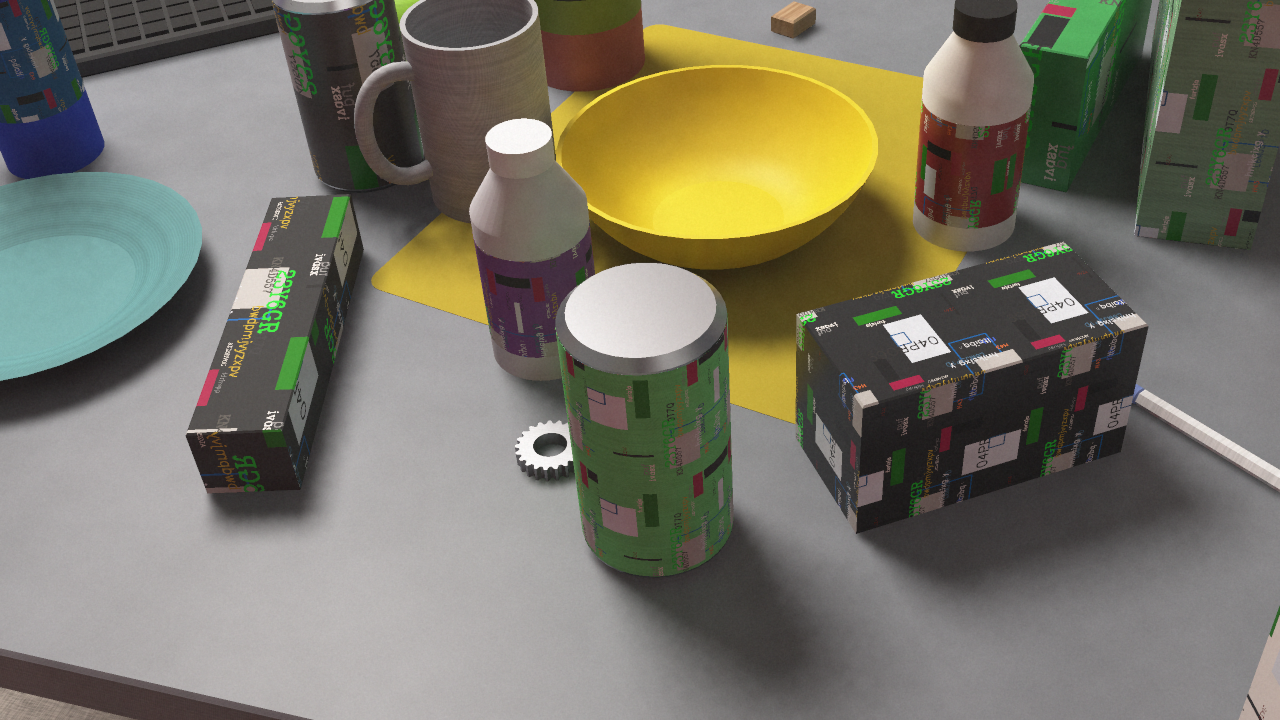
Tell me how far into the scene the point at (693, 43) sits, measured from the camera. 94.5 centimeters.
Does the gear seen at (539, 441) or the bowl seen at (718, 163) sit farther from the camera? The bowl.
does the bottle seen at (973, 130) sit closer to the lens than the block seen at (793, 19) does Yes.
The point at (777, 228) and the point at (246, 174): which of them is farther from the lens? The point at (246, 174).
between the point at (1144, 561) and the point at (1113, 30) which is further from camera The point at (1113, 30).
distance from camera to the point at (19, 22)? 80.7 centimeters.
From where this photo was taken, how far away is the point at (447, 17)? 78.9 centimeters.
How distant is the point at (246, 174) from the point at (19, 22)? 15.0 centimeters.
